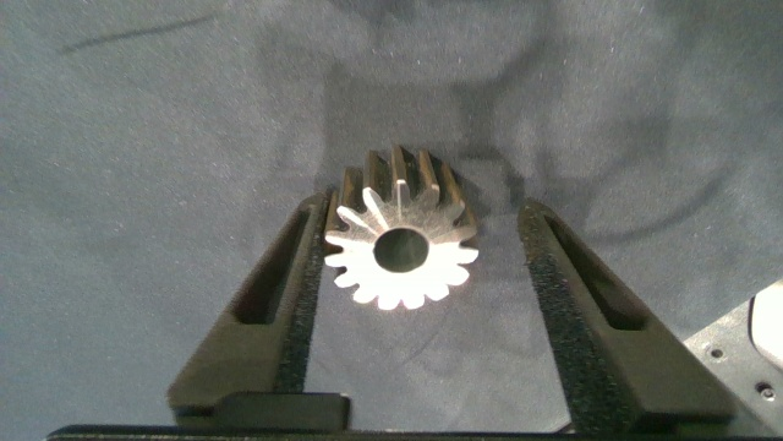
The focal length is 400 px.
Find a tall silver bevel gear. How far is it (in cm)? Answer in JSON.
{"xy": [398, 245], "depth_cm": 11.4}
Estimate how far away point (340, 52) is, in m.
0.105
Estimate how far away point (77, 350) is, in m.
0.157
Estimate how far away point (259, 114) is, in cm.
11.2
